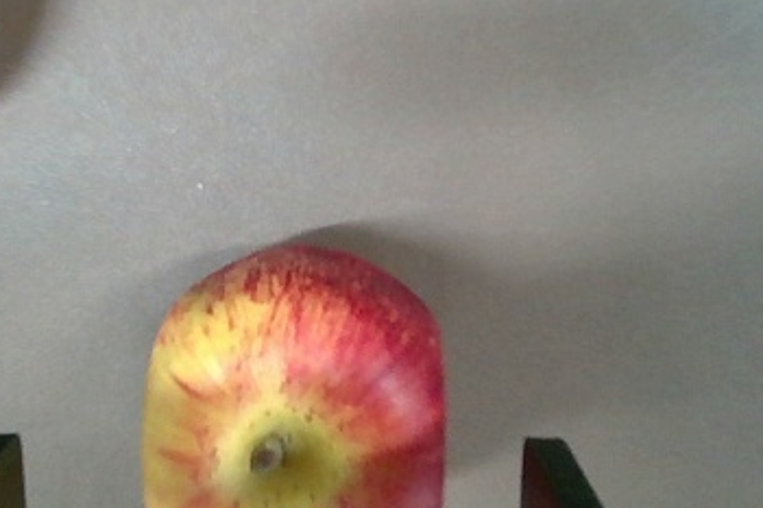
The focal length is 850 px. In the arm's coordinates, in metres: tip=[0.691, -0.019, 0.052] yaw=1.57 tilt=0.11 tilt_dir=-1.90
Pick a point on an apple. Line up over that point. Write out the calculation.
Apple: at (293, 424)
Where the gripper would land: (272, 483)
Gap right in the image: about 0.005 m
Gap up in the image: about 0.012 m
Image right, in the arm's axes = (cos(yaw), sin(yaw)) = (cos(1.57), sin(1.57)) = (0.001, 1.000)
Image up, in the arm's axes = (-sin(yaw), cos(yaw)) = (-1.000, 0.001)
Move = gap right * image right + gap up * image up = 0.005 * (0.001, 1.000) + 0.012 * (-1.000, 0.001) = (-0.012, 0.005) m
New position = tip + move = (0.691, -0.019) + (-0.012, 0.005) = (0.679, -0.014) m
Distance to move = sqrt((-0.012)^2 + 0.005^2) = 0.013 m
Lined up to begin with (within 0.02 m)? 0.013 < 0.02, so yes
